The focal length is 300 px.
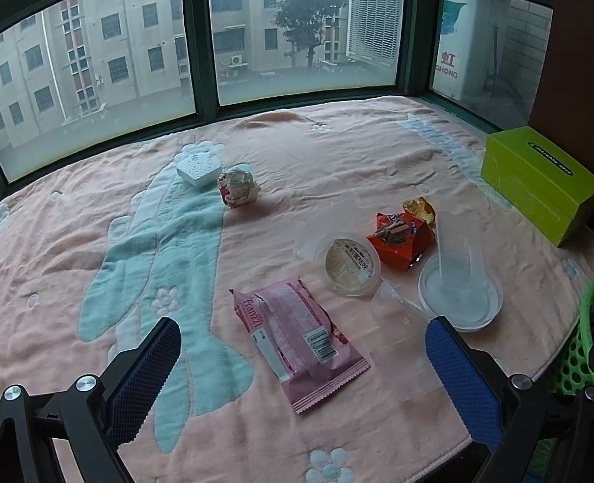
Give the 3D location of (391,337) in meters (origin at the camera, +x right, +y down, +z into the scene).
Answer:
(0.090, 0.092, 0.270)

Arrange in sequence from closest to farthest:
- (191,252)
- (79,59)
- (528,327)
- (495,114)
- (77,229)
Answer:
(528,327)
(191,252)
(77,229)
(79,59)
(495,114)

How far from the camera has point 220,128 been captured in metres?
0.618

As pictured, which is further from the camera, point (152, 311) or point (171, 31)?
point (171, 31)

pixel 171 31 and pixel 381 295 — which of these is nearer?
pixel 381 295

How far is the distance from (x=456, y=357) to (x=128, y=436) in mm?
103

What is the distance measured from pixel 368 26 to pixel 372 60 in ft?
0.357

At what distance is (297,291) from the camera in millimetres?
292

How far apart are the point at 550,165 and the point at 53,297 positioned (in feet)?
2.468

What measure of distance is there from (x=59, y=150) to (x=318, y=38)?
71.6cm

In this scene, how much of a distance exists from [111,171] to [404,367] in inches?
23.54

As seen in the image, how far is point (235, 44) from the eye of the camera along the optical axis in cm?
58.8

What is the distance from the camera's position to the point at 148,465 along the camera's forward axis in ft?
0.589

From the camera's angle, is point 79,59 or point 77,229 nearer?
point 77,229

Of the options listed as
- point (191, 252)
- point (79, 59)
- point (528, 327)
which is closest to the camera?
point (528, 327)

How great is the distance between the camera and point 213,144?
57.0 cm

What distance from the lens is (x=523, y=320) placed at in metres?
0.264

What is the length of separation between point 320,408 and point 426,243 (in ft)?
0.746

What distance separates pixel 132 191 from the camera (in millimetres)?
461

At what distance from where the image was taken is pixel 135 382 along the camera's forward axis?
0.239ft

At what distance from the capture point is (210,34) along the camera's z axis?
53.6cm

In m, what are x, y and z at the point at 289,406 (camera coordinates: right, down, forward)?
(-0.006, 0.138, 0.227)

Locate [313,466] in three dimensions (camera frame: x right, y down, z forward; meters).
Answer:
(0.013, 0.176, 0.189)
